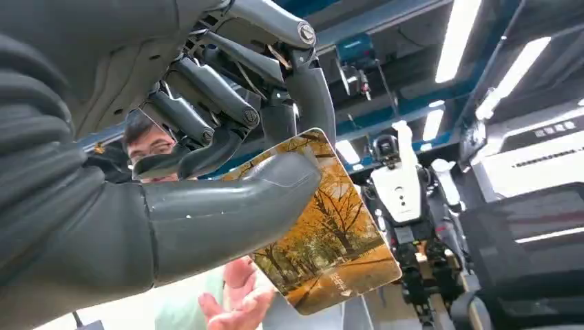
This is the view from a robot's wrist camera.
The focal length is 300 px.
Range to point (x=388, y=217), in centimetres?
189.7
